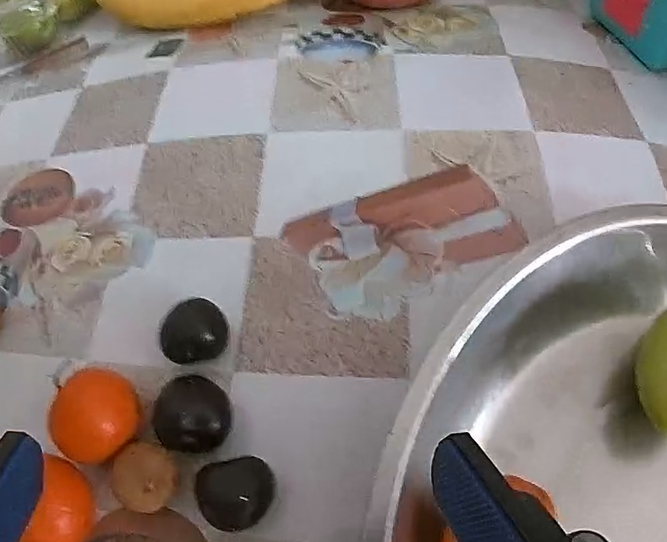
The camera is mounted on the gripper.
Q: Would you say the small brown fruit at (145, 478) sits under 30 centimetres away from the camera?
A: Yep
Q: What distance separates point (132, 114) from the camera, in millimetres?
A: In camera coordinates, point (132, 114) has a depth of 272 millimetres.
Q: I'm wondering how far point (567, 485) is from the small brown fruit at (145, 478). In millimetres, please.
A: The distance of the small brown fruit at (145, 478) from point (567, 485) is about 145 millimetres.
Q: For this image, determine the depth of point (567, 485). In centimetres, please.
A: Relative to the camera, point (567, 485) sits at a depth of 15.7 centimetres.
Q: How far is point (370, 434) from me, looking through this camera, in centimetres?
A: Seen from the camera, point (370, 434) lies at a depth of 17.5 centimetres.
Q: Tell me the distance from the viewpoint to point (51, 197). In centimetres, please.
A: Along the camera's viewing axis, point (51, 197) is 25.0 centimetres out.
